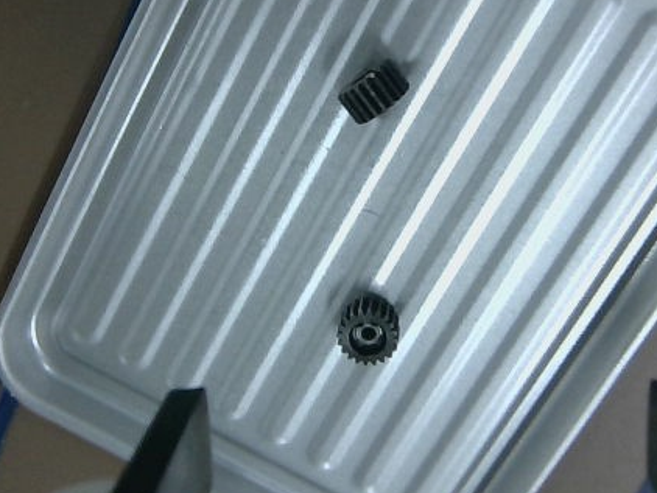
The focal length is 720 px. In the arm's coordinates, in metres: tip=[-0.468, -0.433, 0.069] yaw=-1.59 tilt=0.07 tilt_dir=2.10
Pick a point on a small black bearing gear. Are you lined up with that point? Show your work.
Small black bearing gear: pixel (369, 321)
Spot straight below the gripper: (420, 269)
Error right in the image ~ -0.018 m
Error up in the image ~ -0.015 m
Image right, in the arm's axes = (cos(yaw), sin(yaw)) = (cos(-1.59), sin(-1.59)) = (-0.019, -1.000)
Image up, in the arm's axes = (-sin(yaw), cos(yaw)) = (1.000, -0.019)
Move = error right * image right + error up * image up = -0.018 * (-0.019, -1.000) + (-0.015) * (1.000, -0.019) = (-0.015, 0.018) m
Goal = tip + move = (-0.468, -0.433) + (-0.015, 0.018) = (-0.483, -0.415) m
Length of the move = sqrt((-0.015)**2 + 0.018**2) = 0.023 m
Lined up (within 0.02 m)? 0.023 >= 0.02, so no
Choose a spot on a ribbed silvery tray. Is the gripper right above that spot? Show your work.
Ribbed silvery tray: pixel (611, 64)
Spot straight below the gripper: (420, 269)
Error right in the image ~ 0.062 m
Error up in the image ~ 0.070 m
Image right, in the arm's axes = (cos(yaw), sin(yaw)) = (cos(-1.59), sin(-1.59)) = (-0.019, -1.000)
Image up, in the arm's axes = (-sin(yaw), cos(yaw)) = (1.000, -0.019)
Move = error right * image right + error up * image up = 0.062 * (-0.019, -1.000) + 0.070 * (1.000, -0.019) = (0.069, -0.063) m
Goal = tip + move = (-0.468, -0.433) + (0.069, -0.063) = (-0.399, -0.496) m
Length of the move = sqrt(0.069**2 + (-0.063)**2) = 0.093 m
Lined up (within 0.02 m)? 0.093 >= 0.02, so no
